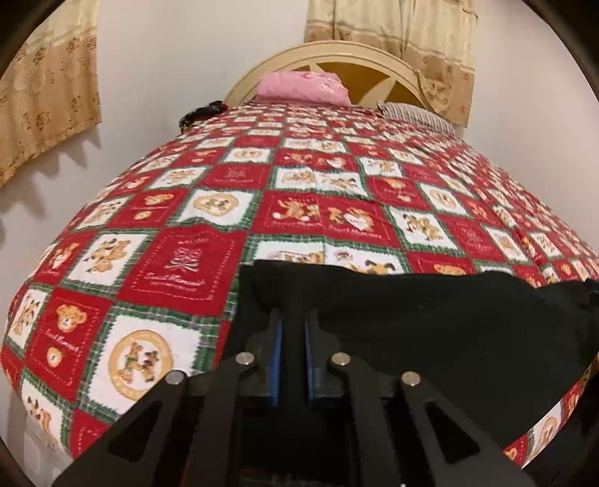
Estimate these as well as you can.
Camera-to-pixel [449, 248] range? 0.218 metres
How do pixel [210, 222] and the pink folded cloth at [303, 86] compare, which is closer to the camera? pixel [210, 222]
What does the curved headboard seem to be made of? Wood
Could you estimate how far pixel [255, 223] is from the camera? 0.227 metres
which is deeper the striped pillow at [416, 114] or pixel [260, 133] the striped pillow at [416, 114]
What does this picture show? A gripper is in front of a bed with a red and white patchwork-patterned cover, with a black cloth lying at the near edge and pillows by the headboard.
